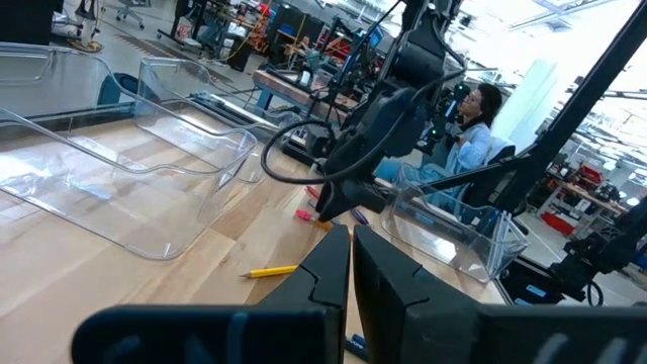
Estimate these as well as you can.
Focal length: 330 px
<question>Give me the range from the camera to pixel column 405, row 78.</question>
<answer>438 mm</answer>
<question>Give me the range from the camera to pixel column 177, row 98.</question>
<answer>665 mm</answer>
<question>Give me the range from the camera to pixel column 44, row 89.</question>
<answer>416 mm</answer>
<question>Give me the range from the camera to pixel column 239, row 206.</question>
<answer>454 mm</answer>
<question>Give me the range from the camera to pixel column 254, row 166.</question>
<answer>589 mm</answer>
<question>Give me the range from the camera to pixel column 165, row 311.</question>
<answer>35 mm</answer>
